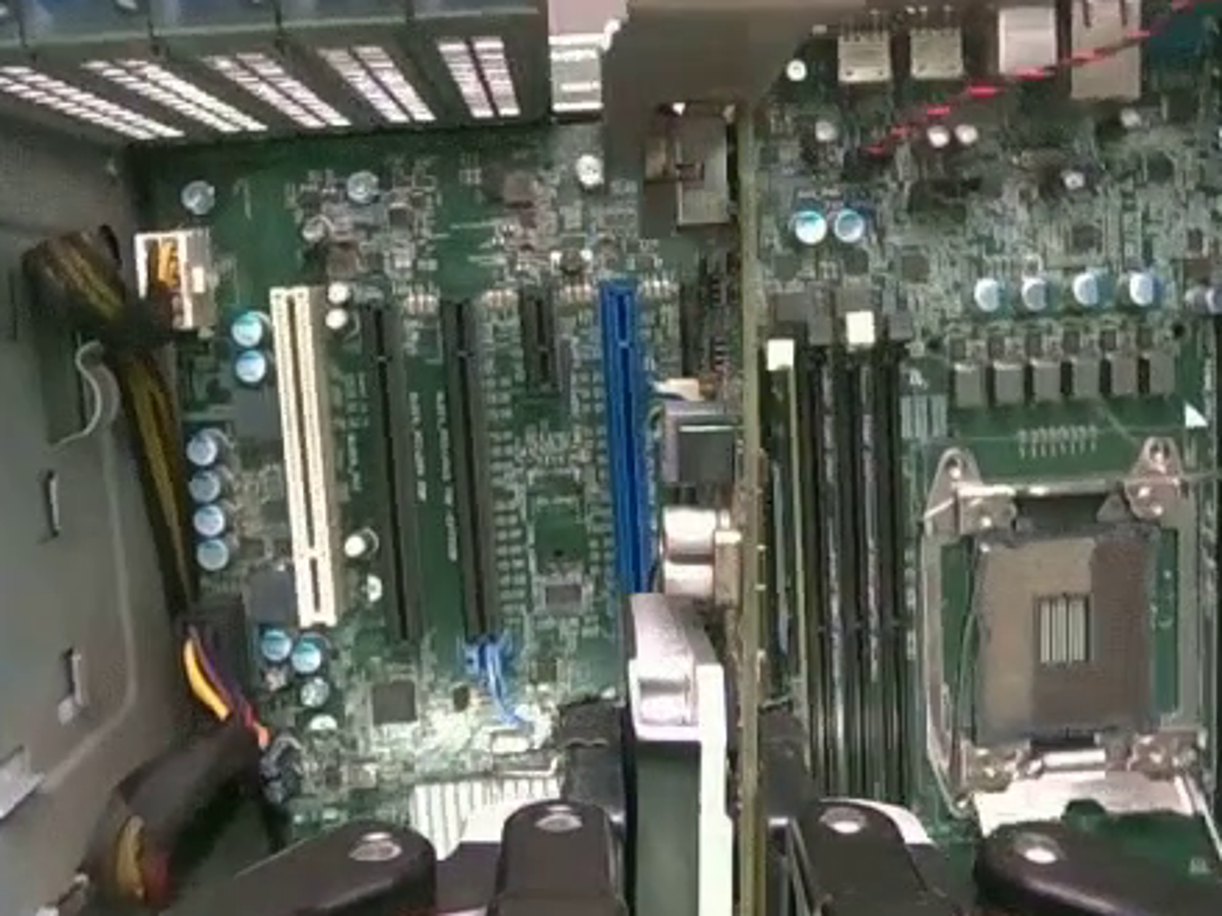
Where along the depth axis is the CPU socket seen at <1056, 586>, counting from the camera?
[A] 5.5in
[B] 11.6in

B

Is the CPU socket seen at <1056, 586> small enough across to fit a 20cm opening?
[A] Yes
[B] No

A

